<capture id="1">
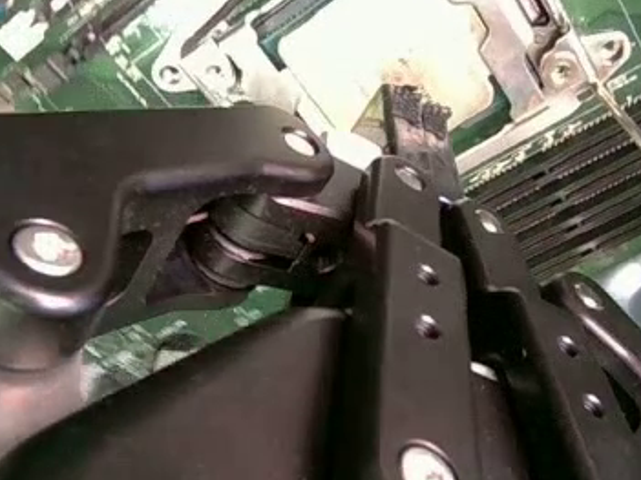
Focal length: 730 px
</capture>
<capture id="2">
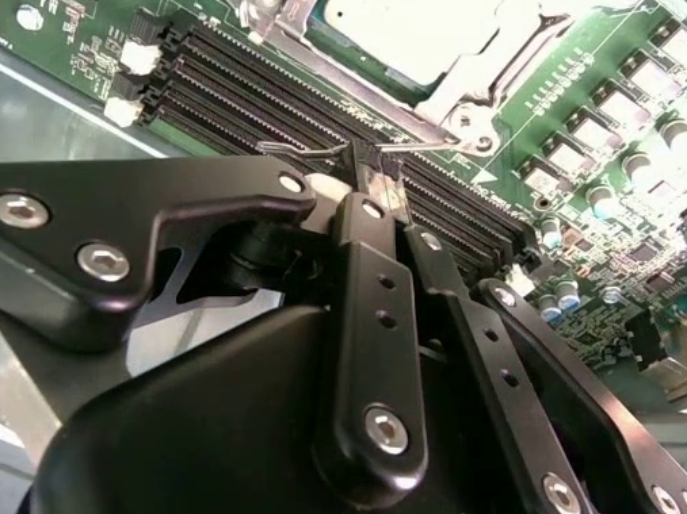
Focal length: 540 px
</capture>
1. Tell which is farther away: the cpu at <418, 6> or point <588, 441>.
I'd go with the cpu at <418, 6>.
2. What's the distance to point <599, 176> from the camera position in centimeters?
That's 18.5 cm.
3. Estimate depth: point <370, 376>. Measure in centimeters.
That's 7.6 cm.
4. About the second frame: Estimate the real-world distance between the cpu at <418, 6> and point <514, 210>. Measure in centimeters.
It comes to 8.2 cm.
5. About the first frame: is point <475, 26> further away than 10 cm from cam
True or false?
true
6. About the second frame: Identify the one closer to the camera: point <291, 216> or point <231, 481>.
Point <231, 481>, by the look of it.
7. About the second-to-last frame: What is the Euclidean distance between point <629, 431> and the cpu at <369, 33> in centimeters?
Straight line: 11.4 cm.
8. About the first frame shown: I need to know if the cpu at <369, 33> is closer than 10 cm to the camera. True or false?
false
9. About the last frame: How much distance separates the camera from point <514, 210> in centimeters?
Depth: 19.8 cm.
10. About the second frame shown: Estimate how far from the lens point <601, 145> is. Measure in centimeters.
17.2 cm.
